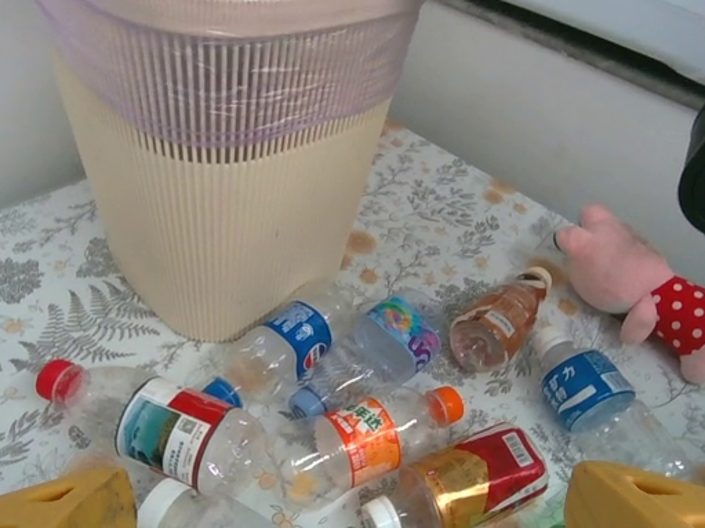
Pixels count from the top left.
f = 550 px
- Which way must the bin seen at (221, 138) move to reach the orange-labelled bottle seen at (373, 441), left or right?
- Right
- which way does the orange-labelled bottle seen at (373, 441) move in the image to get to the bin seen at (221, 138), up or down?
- Up
